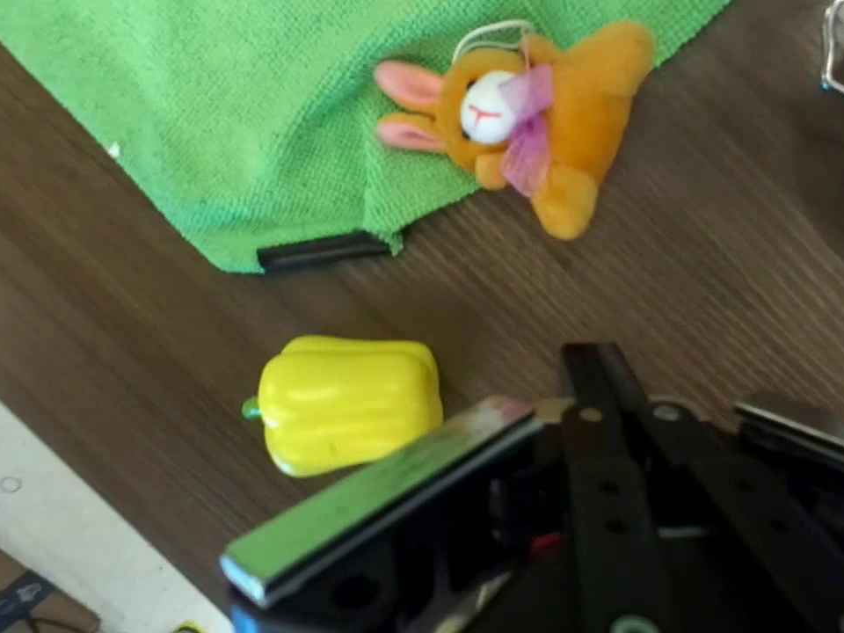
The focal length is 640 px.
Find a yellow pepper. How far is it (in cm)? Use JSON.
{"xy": [351, 405], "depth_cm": 21.0}
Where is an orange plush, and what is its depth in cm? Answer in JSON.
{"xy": [578, 121], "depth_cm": 17.9}
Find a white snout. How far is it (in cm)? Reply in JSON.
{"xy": [481, 98], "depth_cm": 18.1}
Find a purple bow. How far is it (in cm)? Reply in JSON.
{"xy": [529, 145], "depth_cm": 18.0}
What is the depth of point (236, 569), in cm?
8.6
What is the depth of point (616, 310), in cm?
22.5
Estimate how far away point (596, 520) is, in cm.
8.9
